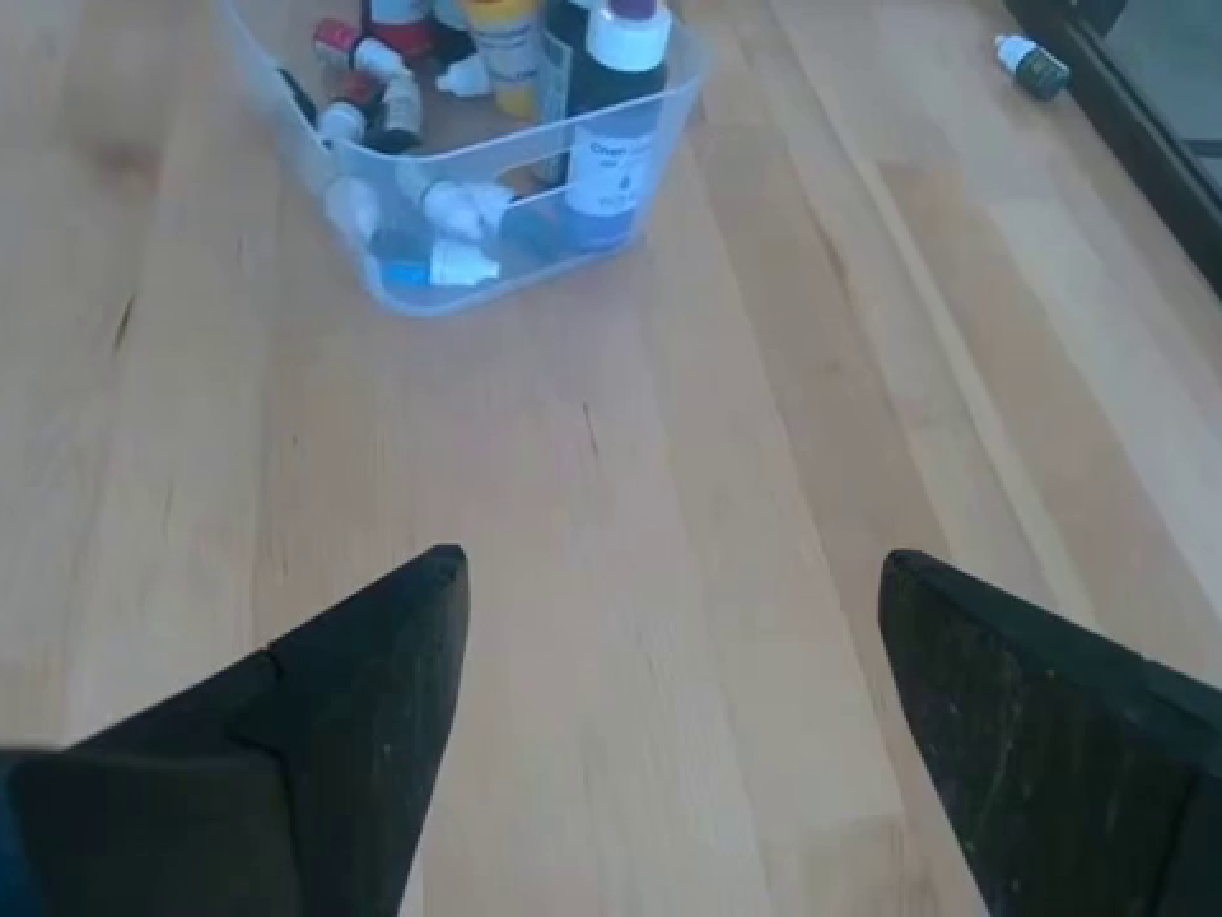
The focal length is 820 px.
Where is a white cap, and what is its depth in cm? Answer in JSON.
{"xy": [462, 266], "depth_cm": 30.8}
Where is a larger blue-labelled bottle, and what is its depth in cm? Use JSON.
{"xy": [622, 72], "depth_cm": 27.5}
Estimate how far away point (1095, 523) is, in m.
0.309
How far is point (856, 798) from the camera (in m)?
0.242
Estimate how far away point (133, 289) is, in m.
0.306
